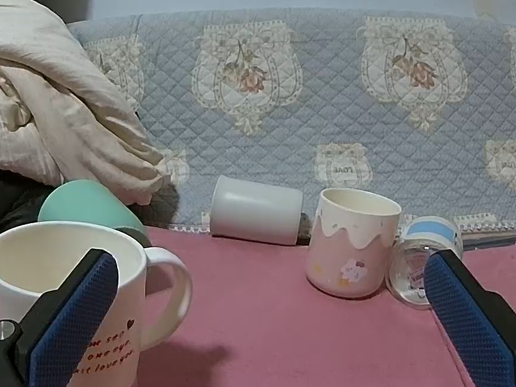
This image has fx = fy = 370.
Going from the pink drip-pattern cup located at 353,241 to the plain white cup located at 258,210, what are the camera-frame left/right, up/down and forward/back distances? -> left 90 mm, up 8 mm and forward 125 mm
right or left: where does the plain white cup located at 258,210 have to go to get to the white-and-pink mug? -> left
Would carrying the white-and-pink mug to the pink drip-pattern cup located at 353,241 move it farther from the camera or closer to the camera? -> farther
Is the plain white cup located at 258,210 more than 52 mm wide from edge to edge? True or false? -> true
